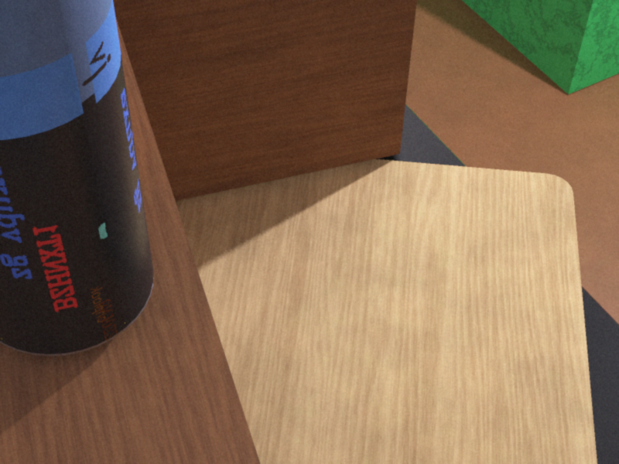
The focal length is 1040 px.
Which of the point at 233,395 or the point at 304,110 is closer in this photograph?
the point at 233,395

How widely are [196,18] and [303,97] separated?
100mm

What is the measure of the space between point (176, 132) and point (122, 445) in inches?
16.00

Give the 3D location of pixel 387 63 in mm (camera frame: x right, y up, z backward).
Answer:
(51, 109, -678)

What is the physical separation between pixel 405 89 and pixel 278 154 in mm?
96

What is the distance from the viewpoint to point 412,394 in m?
0.614

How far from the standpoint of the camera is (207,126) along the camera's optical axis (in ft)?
2.198

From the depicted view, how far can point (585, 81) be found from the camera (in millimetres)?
2050

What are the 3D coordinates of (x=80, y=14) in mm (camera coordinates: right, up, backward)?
(-49, 46, -222)

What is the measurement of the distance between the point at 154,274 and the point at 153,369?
3.5 centimetres

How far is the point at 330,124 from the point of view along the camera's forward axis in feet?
2.304

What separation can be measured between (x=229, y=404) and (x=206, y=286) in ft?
1.246

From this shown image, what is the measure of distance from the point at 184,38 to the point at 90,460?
0.380 meters

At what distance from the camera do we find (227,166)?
702 millimetres

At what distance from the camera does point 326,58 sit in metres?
0.659

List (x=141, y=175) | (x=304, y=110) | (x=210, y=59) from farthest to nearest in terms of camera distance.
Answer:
(x=304, y=110) → (x=210, y=59) → (x=141, y=175)

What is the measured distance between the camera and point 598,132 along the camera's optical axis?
1.983 metres

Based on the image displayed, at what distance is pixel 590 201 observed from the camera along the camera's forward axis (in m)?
1.862

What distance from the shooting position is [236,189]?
28.48 inches

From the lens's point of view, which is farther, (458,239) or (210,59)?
(458,239)

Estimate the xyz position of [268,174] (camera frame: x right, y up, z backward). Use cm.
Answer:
(-2.8, 4.0, -72.0)

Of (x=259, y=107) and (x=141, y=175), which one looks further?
(x=259, y=107)

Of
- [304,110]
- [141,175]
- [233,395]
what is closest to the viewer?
[233,395]
